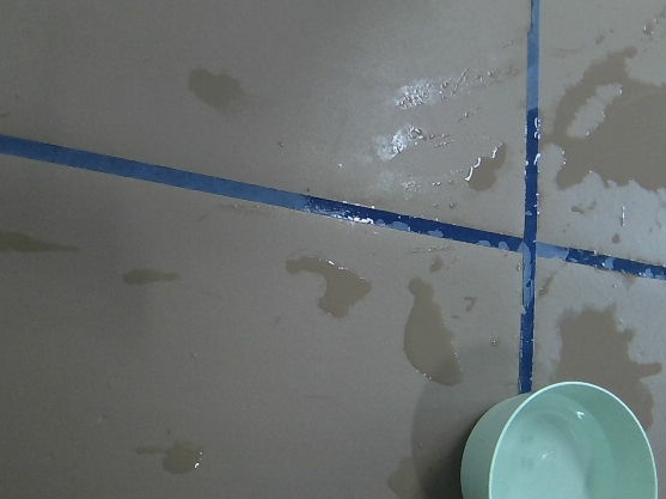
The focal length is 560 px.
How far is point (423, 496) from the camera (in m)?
0.333
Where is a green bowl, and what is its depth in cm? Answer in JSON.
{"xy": [558, 469], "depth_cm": 35.6}
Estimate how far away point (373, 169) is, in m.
0.345
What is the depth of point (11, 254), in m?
0.277
